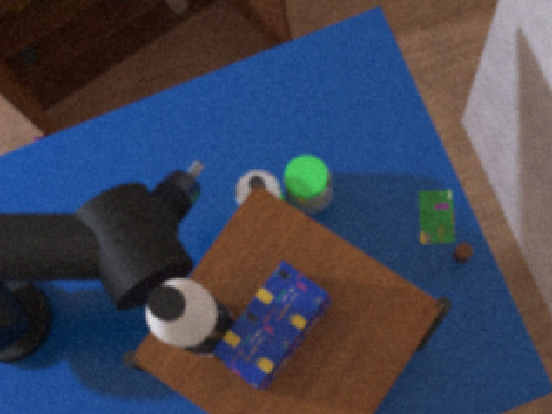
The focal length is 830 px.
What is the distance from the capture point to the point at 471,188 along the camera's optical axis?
7.003ft

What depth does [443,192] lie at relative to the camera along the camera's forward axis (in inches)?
51.60

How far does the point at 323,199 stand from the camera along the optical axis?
1.267 m

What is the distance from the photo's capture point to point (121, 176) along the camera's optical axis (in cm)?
137.6

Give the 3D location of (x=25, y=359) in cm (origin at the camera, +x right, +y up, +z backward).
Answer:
(-39.0, -23.8, -130.8)

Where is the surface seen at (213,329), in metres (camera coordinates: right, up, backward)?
(-0.057, -0.112, -0.759)

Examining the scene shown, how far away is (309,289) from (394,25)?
5.284 feet

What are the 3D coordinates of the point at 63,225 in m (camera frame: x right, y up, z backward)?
(-0.236, -0.021, -0.947)

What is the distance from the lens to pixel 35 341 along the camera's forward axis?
4.216ft

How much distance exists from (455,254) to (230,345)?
562mm

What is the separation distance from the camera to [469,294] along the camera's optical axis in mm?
1264

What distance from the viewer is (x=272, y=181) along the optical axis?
1.218 metres

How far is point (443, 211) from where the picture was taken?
1.303 meters

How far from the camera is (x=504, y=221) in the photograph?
2102 mm

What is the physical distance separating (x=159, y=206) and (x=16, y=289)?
0.404 metres
